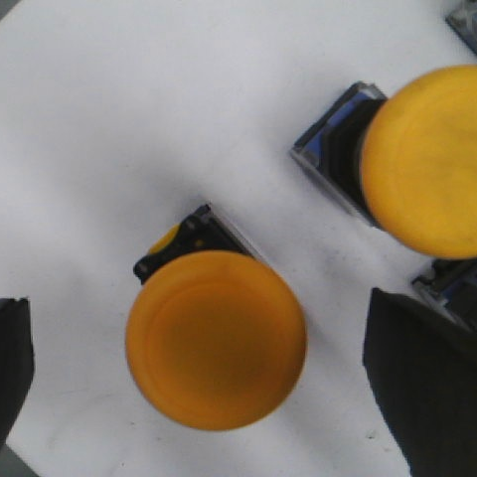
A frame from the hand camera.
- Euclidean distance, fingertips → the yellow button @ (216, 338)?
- Around 1.8 cm
